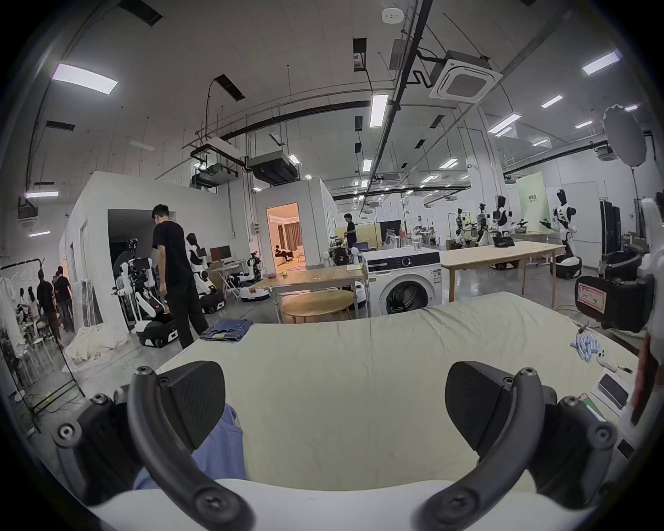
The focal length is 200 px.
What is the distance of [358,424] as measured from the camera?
395mm

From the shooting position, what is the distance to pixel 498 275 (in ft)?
9.91

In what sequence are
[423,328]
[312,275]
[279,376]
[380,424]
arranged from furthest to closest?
[312,275] > [423,328] > [279,376] > [380,424]

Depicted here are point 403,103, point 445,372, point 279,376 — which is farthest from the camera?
point 403,103

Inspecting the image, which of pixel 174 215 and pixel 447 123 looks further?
pixel 447 123

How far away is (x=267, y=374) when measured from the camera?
0.64 meters

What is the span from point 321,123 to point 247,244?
4771 millimetres

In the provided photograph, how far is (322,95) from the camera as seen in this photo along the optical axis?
119.40 inches

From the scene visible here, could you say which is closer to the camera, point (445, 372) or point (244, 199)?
point (445, 372)

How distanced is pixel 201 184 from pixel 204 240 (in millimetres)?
1822

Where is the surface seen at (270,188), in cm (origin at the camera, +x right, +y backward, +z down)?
(-211.3, -619.5, -266.5)

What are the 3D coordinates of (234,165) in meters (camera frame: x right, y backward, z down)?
(-3.075, -5.211, -3.194)

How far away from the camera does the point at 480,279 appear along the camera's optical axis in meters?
3.07

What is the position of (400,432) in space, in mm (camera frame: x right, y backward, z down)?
(164, -342, 397)

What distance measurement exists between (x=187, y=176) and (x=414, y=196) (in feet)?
26.02

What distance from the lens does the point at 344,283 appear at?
1527 mm

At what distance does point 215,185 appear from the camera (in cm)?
526.5

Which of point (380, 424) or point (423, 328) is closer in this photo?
point (380, 424)

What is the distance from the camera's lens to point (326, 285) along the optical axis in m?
1.55

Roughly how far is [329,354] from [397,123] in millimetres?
7989

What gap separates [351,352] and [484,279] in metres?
3.62

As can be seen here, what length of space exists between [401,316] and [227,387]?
898 millimetres

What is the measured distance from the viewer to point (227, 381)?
1.919 feet
